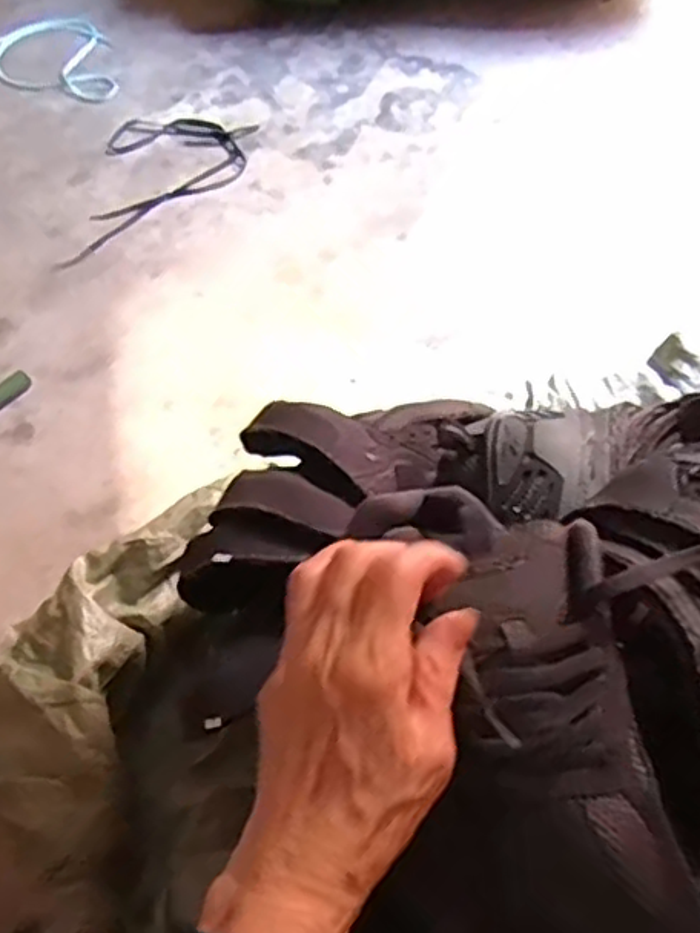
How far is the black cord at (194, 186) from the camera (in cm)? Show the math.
Edge pixels: (56, 265), (246, 165)
Real span: about 30.2 cm
Span in pixels = sqrt((246 - 56)^2 + (265 - 165)^2) = 215 px
Focal length: about 860 px
Depth = focal length * real span / span in pixels = 860 * 30.2 / 215 = 120.8 cm
